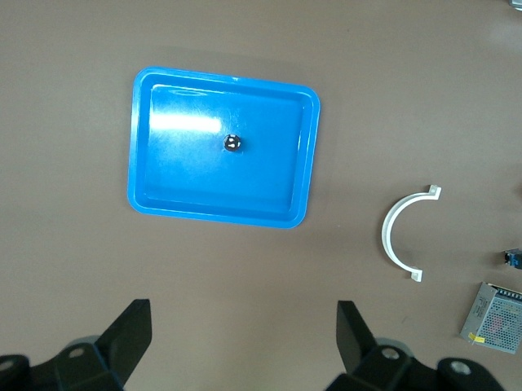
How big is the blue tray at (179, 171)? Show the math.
Real size: about 33.4 cm
Edges: (130, 138), (313, 158)
Apparent size = sqrt((313 - 130)^2 + (158 - 138)^2) = 184 px
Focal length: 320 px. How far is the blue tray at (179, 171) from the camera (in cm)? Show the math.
Distance from the camera = focal length * real size / apparent size = 320 * 33.4 / 184 = 58.1 cm
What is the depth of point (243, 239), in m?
0.632
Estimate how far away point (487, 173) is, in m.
0.639
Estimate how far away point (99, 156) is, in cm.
59.3
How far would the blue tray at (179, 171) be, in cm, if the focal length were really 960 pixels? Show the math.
Distance from the camera = focal length * real size / apparent size = 960 * 33.4 / 184 = 174.3 cm
